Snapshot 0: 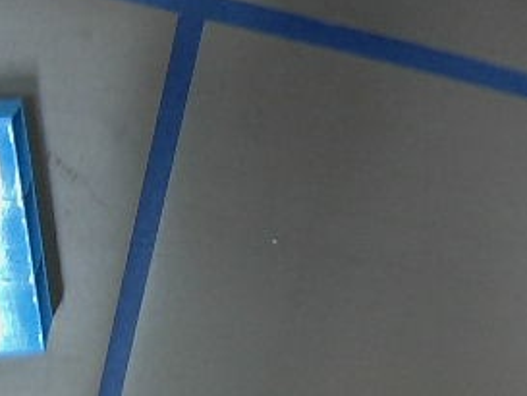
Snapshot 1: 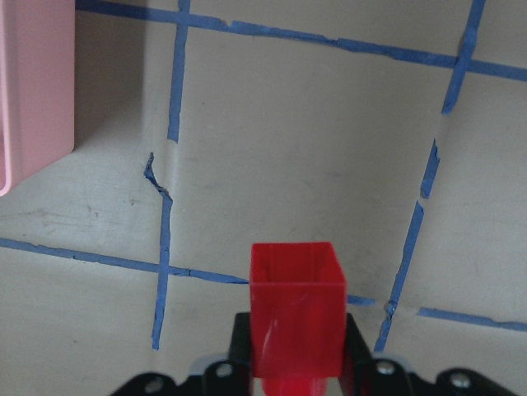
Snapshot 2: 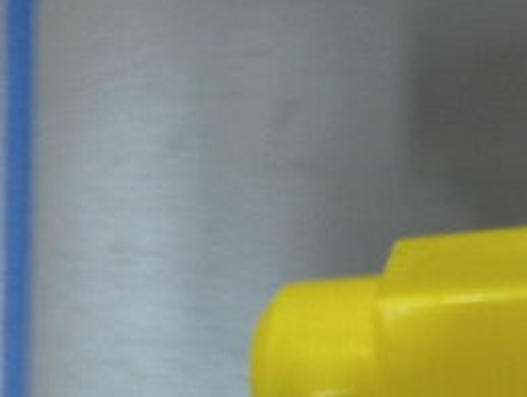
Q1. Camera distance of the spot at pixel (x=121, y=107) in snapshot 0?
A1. That's 35.6 centimeters.

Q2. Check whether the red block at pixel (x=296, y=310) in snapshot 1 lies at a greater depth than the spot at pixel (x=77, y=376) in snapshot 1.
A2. no

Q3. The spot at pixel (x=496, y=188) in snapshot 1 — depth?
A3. The depth is 34.8 centimeters.

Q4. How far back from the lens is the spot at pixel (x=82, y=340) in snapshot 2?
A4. Somewhere near 31.8 centimeters.

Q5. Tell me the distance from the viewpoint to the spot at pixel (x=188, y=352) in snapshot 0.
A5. Estimated at 39.0 centimeters.

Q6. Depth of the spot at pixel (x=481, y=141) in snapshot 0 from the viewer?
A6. 37.8 centimeters, roughly.

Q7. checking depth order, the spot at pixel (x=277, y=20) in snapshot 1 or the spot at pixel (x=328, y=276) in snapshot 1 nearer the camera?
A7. It's the spot at pixel (x=328, y=276) in snapshot 1.

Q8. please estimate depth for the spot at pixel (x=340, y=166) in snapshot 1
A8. That's 35.0 centimeters.

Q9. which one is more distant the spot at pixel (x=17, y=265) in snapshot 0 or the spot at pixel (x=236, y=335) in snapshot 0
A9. The spot at pixel (x=236, y=335) in snapshot 0 is deeper.

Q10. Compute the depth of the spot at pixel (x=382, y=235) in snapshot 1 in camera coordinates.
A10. Around 36.9 centimeters.

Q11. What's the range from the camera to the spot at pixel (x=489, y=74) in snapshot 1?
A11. Around 31.9 centimeters.

